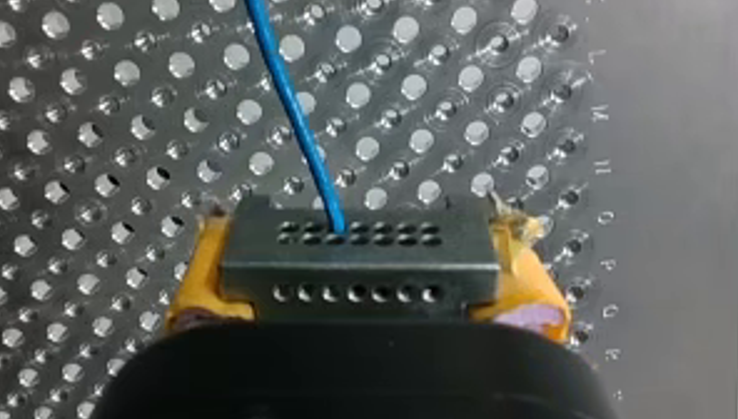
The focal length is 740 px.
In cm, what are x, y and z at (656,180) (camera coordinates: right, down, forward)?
(10.4, -1.0, 27.3)

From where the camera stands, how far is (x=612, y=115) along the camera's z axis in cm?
26.5

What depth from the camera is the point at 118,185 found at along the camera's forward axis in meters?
0.284

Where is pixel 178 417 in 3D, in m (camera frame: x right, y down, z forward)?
(-0.019, 0.020, 0.073)

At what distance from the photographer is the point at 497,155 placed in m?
0.272

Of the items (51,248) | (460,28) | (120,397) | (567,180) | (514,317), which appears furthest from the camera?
(51,248)

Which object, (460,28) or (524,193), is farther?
(524,193)

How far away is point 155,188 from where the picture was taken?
28.3 cm

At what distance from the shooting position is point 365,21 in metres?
0.255

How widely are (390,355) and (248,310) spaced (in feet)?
0.154

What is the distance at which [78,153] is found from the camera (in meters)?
0.279

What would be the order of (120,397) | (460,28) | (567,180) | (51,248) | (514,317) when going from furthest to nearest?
1. (51,248)
2. (567,180)
3. (460,28)
4. (514,317)
5. (120,397)

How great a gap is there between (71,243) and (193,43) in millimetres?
98

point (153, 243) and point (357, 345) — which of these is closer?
point (357, 345)

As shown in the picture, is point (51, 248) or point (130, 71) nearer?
point (130, 71)

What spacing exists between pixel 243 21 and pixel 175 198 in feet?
0.241

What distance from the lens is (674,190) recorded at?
275 millimetres

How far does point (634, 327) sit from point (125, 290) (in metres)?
0.204

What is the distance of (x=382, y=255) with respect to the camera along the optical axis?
12.1 centimetres

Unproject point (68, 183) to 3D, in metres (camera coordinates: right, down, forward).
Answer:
(-0.115, -0.010, 0.284)

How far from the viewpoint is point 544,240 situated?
0.285 m

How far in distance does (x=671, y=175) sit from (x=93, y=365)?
244mm

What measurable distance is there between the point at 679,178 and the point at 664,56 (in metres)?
0.046
